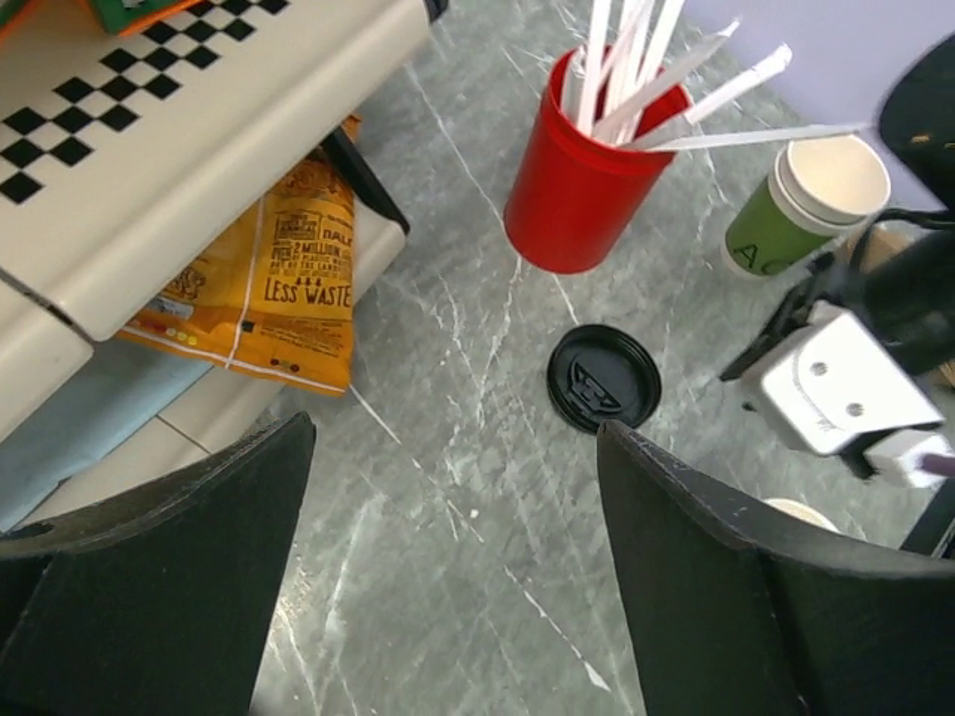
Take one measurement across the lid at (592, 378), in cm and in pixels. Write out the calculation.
Real span ≈ 9.5 cm
Edge pixels: (546, 387), (657, 367)
Apparent span = √((657 − 546)² + (387 − 367)²) = 113 px
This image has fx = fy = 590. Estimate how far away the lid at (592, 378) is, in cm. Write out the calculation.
Depth = focal length × real span / apparent span = 590 × 9.5 / 113 = 49.6 cm
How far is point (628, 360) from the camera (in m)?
0.484
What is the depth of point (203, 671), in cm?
9.2
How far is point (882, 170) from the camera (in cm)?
46.8
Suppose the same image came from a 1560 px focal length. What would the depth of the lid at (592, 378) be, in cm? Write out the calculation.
Depth = focal length × real span / apparent span = 1560 × 9.5 / 113 = 131.2 cm
